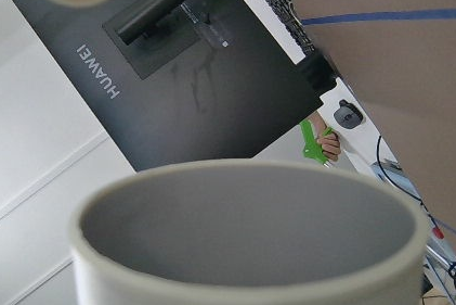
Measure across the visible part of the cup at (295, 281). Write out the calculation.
Real size: about 7.0 cm
Edge pixels: (77, 281), (420, 281)
Size in the image = 420 - 77 = 343 px
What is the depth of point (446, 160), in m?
0.63
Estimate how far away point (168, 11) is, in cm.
77.9
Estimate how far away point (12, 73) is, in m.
2.52
